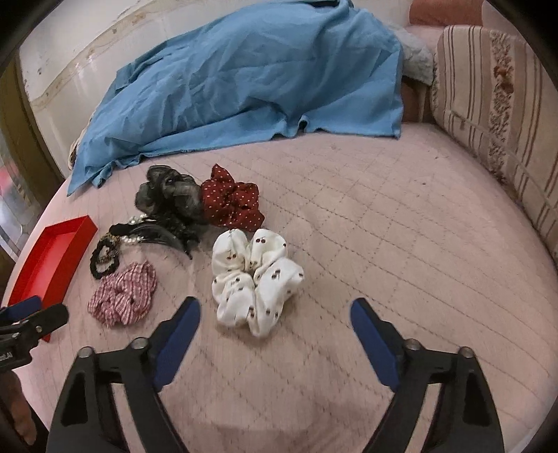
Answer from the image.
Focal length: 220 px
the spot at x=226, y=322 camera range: 0.156 metres
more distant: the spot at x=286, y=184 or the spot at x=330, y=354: The spot at x=286, y=184
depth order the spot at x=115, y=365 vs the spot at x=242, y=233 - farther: The spot at x=242, y=233
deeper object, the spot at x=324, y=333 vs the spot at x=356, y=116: The spot at x=356, y=116
